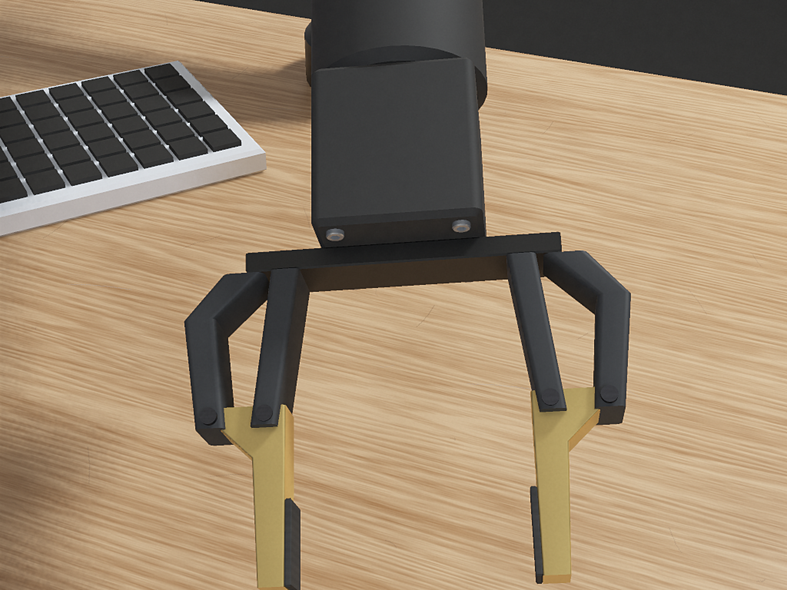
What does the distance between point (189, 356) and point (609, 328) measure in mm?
112

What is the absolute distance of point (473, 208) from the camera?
32.5 centimetres

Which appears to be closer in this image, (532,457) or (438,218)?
(438,218)

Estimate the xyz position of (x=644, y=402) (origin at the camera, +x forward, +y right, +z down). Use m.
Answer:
(0.506, 0.103, 0.044)

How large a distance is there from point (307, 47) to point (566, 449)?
46.1 cm

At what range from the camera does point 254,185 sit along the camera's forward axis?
652 millimetres

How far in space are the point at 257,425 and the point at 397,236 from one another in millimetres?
63

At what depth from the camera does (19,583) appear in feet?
1.400

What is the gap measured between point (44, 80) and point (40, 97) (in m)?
0.062

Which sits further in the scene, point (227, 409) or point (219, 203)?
point (219, 203)

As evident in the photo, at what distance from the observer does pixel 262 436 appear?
1.070 feet

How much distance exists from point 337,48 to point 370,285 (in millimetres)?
68

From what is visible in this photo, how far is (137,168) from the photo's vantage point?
2.084 ft

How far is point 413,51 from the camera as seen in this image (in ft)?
1.131

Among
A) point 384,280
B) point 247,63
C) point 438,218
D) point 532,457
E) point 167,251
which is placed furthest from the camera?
point 247,63

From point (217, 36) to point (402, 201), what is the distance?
518 millimetres

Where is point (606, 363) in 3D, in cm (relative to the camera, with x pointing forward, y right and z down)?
(32.1, 5.5, 1.8)

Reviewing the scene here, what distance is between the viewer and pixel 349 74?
34.5 cm

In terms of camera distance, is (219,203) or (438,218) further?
(219,203)

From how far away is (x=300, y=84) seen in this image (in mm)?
752

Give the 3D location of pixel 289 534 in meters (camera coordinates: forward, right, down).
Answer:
(0.316, -0.027, 0.061)

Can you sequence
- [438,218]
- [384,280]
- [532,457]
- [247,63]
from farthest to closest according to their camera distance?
1. [247,63]
2. [532,457]
3. [384,280]
4. [438,218]

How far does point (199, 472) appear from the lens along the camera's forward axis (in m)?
0.472
